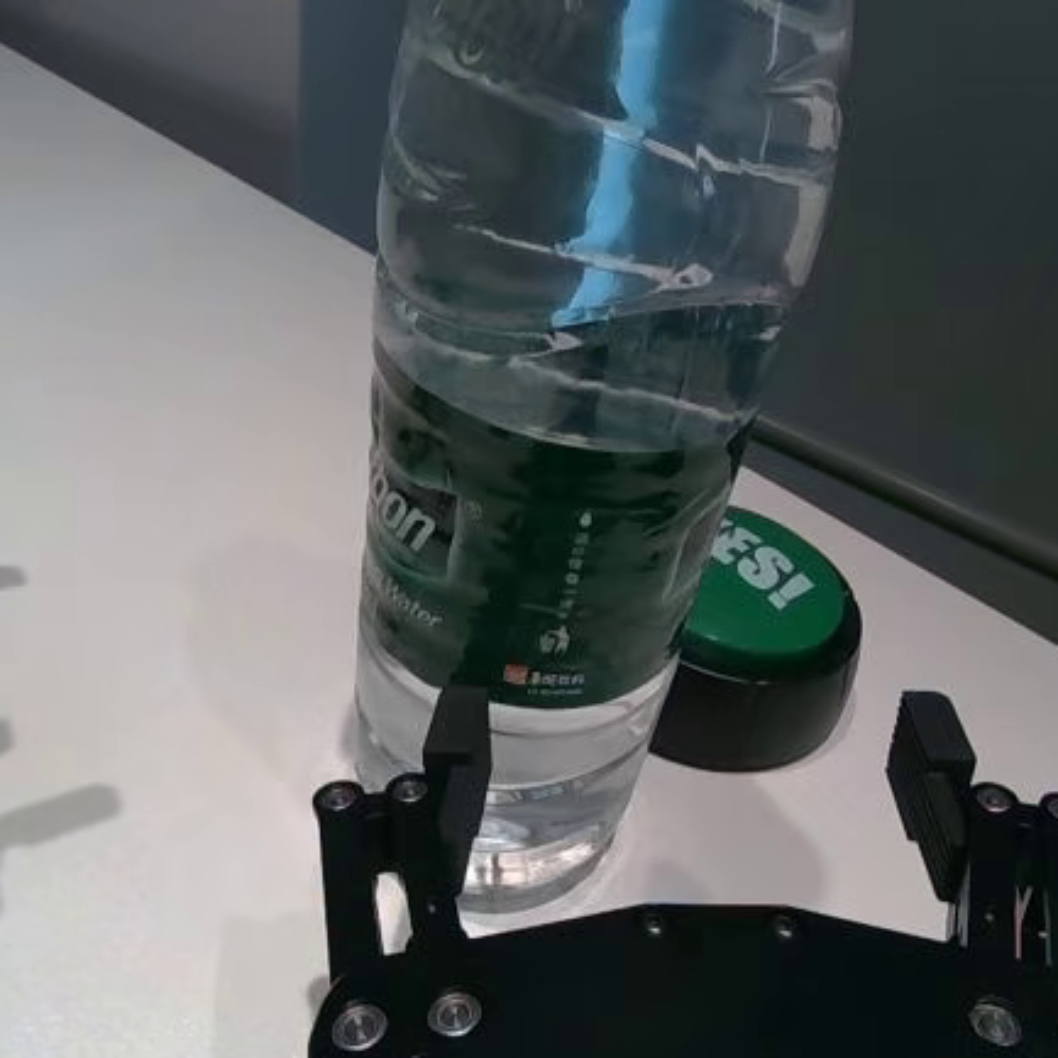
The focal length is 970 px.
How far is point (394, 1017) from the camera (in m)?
0.102
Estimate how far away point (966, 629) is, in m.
0.333
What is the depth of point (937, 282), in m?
0.705
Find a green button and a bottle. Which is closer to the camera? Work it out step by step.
Green button: at (773, 597), depth ≈ 25.6 cm
Bottle: at (609, 169), depth ≈ 11.1 cm
Comparison: 11.1 < 25.6
Answer: bottle
